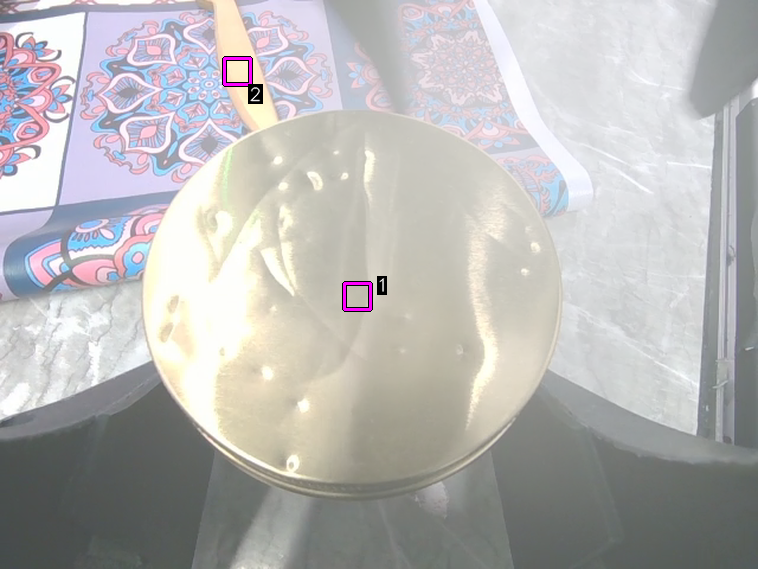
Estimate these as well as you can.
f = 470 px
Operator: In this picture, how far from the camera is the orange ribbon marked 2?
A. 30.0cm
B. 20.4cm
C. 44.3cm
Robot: B.
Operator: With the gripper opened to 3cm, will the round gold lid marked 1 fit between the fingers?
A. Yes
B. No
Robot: B.
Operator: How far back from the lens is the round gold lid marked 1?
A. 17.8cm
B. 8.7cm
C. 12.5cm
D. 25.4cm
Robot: B.
